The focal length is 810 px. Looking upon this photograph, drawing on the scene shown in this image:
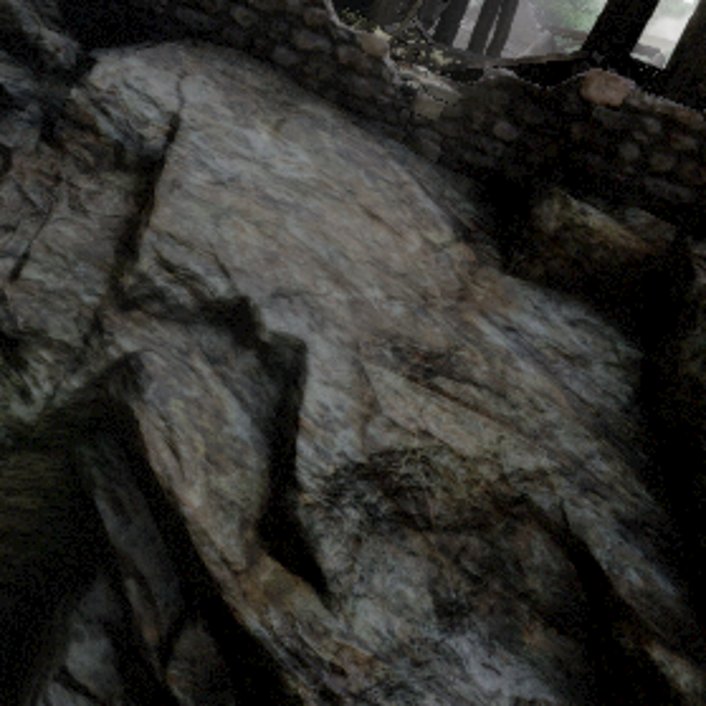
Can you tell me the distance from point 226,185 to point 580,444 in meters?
2.66

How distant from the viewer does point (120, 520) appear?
4693mm

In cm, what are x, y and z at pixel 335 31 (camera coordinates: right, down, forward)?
(-14, -245, 591)

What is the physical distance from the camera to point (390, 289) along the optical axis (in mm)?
5177

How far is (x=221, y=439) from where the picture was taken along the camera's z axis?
4478 mm

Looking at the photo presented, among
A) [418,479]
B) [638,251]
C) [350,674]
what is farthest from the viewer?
[638,251]

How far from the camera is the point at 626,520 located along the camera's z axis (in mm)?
4947

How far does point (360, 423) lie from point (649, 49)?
111 feet

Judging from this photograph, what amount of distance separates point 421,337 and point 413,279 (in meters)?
0.48

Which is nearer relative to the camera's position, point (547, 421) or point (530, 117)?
point (547, 421)

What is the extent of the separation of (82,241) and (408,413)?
227 cm

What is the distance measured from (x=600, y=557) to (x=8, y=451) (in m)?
3.39

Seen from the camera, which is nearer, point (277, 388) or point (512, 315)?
point (277, 388)

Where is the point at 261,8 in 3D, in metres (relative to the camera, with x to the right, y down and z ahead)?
(-0.71, -2.68, 5.96)

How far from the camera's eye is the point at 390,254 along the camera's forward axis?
5364mm

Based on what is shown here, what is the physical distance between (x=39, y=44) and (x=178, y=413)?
3.40 m

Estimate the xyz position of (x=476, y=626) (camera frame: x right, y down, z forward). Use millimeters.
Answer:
(606, 1384, 4609)

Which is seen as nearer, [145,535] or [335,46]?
[145,535]

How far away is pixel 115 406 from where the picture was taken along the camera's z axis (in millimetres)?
4561

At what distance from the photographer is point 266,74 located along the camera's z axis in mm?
6018

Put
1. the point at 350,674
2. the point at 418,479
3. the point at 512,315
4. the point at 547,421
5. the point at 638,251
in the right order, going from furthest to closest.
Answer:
the point at 638,251 > the point at 512,315 > the point at 547,421 > the point at 418,479 > the point at 350,674

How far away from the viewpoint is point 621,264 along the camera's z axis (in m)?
5.82

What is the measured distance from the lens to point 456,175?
610 cm
